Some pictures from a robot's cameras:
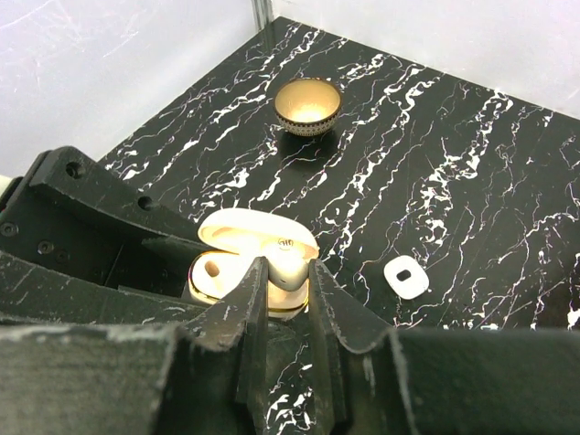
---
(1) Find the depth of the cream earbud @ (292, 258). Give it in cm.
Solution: around 14.3cm
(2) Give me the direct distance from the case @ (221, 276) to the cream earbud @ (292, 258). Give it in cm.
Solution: around 3.3cm
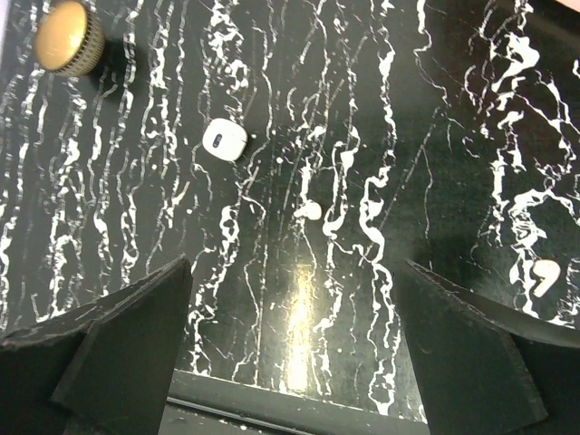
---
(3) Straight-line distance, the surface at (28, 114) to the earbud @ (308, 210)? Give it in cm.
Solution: around 55.4cm
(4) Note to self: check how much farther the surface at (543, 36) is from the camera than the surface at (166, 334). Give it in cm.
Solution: around 20.4cm
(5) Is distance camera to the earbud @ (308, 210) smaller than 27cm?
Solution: no
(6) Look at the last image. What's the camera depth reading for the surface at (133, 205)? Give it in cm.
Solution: around 49.0cm
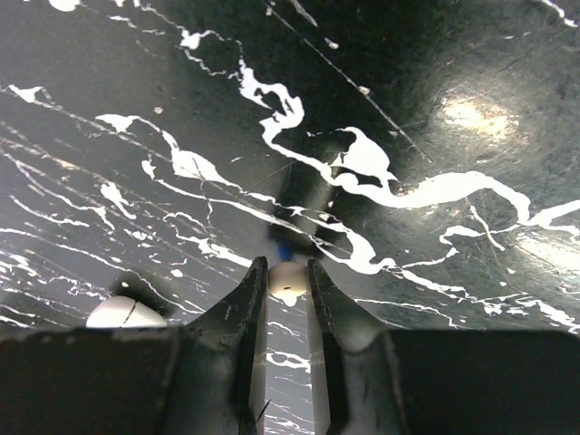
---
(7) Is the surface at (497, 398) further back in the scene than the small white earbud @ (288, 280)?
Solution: no
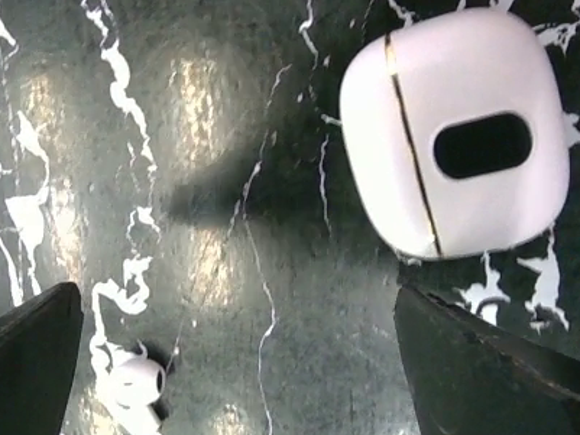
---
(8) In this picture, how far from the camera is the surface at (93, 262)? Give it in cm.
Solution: around 18.4cm
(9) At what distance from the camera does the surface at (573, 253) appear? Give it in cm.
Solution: around 14.7cm
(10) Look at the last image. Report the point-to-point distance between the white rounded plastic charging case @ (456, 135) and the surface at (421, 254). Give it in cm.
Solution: around 3.1cm
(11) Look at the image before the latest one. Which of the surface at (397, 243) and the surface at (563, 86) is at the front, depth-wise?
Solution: the surface at (563, 86)
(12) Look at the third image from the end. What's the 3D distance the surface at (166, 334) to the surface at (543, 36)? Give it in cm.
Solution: around 40.2cm
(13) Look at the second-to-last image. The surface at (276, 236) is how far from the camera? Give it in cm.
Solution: around 14.7cm
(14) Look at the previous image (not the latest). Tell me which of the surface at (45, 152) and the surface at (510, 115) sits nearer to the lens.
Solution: the surface at (510, 115)
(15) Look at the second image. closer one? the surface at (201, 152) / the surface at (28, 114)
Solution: the surface at (201, 152)
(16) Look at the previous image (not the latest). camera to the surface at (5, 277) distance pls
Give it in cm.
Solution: around 25.0cm
